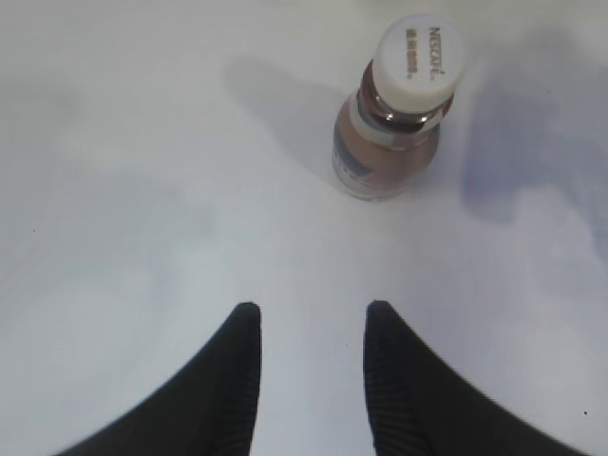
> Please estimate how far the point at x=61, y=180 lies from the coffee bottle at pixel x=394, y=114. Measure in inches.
about 10.2 in
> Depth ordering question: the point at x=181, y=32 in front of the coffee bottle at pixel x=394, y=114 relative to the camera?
no
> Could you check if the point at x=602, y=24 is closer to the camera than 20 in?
yes
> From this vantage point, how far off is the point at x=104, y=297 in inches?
about 12.8 in
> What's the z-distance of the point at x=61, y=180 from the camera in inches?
about 13.2 in
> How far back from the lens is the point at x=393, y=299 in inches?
about 12.4 in
